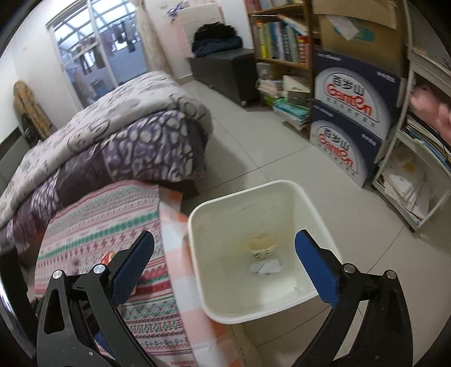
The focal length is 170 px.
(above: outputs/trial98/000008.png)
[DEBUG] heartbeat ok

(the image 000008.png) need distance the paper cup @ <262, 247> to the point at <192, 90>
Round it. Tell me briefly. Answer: Somewhere around 74 inches.
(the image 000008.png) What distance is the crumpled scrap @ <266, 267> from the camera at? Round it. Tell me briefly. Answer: Maybe 18 inches.
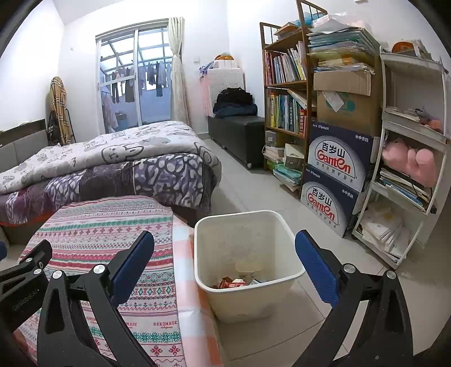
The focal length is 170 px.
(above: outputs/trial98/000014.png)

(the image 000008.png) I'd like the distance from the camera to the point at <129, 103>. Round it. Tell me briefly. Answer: It's roughly 20 inches from the lens.
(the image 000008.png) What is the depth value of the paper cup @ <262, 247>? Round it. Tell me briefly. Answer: Roughly 18 inches from the viewpoint.
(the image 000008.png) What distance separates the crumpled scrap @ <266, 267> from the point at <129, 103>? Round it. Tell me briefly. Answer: 28 inches or so.
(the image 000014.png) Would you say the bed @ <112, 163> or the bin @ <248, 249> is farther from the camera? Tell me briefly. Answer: The bed, it's more distant.
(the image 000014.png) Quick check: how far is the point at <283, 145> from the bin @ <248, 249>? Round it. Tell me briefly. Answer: Somewhere around 36 inches.
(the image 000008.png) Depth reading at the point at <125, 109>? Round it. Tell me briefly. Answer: Around 19 inches.
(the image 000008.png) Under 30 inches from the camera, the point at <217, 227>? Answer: Yep.
